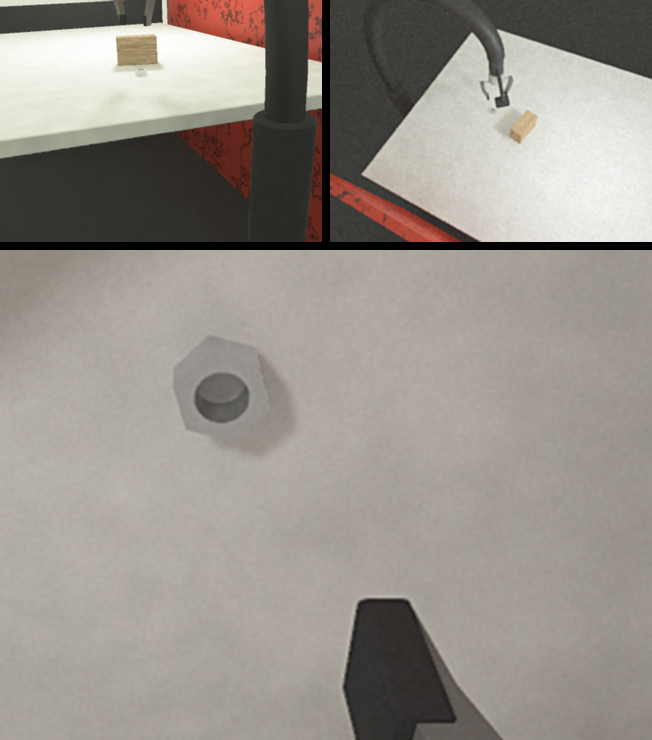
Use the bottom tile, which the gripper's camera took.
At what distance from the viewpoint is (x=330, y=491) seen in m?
0.249

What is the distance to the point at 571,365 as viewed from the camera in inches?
9.35

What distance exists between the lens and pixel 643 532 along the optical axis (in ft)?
0.913

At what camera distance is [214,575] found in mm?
261

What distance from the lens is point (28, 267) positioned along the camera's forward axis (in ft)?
0.632

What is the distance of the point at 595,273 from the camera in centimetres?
22.2

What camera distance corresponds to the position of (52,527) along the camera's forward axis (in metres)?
0.240

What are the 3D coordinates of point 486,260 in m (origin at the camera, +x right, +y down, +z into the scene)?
(0.044, -0.066, 0.215)

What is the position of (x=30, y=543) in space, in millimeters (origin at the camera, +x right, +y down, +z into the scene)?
(-103, 17, 242)

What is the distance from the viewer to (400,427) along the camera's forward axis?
24.0 cm

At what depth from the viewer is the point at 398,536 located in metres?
0.264

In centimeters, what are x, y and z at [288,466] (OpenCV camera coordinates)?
(-1.3, -0.9, 24.1)
